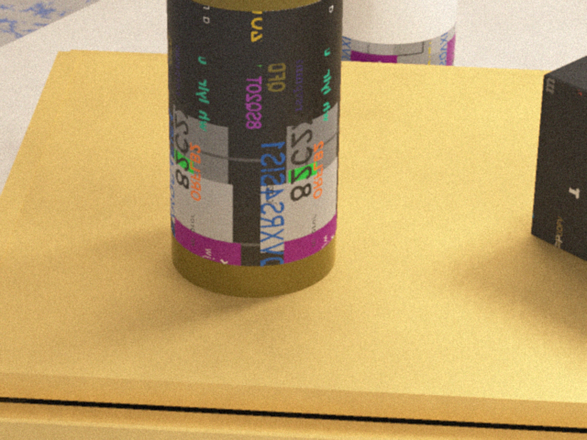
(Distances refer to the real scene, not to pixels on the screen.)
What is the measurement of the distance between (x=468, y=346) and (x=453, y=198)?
0.392 ft

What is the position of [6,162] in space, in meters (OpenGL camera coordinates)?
(-0.180, 0.036, -1.317)

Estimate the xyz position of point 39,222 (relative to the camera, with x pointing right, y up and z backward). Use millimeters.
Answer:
(-109, -1, -903)

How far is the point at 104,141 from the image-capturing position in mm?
969

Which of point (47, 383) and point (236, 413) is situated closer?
point (47, 383)

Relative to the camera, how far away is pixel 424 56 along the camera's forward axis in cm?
113.3

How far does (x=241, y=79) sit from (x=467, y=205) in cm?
15.9

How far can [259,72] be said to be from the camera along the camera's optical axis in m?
0.802

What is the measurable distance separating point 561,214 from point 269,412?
237mm

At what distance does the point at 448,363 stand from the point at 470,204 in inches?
4.99

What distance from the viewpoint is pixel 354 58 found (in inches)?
44.62

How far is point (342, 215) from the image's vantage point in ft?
2.990

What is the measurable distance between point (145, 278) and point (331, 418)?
0.218m

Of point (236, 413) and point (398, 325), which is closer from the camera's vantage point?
point (398, 325)

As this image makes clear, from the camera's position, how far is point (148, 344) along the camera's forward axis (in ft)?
2.695

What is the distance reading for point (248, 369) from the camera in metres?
0.807

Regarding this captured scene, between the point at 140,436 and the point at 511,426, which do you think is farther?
the point at 511,426

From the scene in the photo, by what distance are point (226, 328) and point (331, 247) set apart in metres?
0.063

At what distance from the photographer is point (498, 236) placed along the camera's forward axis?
89.8cm

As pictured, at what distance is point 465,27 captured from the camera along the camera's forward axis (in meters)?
1.503

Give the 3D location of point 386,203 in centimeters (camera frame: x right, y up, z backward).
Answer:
(4.1, 0.7, -92.1)
